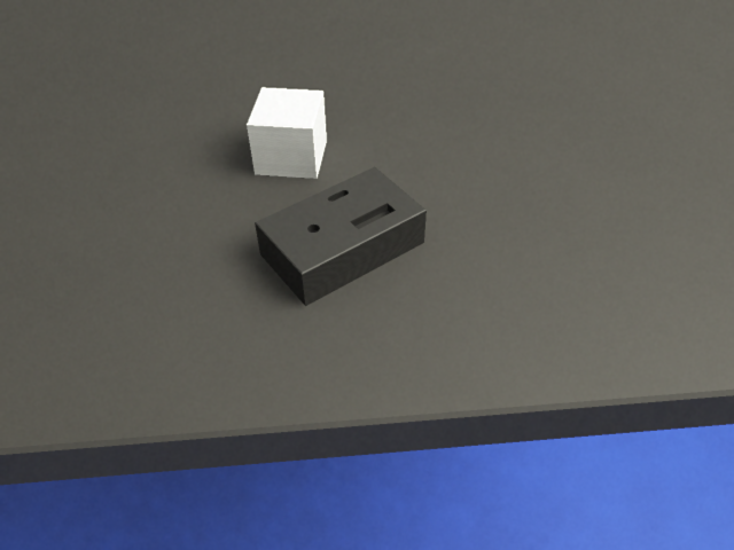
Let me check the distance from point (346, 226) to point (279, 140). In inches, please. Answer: 3 inches
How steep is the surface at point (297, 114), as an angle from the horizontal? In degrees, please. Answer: 0 deg
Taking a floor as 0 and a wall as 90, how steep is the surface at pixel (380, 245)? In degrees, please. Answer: 90 deg
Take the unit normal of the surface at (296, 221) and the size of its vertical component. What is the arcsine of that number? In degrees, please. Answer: 90 deg
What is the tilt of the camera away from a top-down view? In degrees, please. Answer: 43 deg
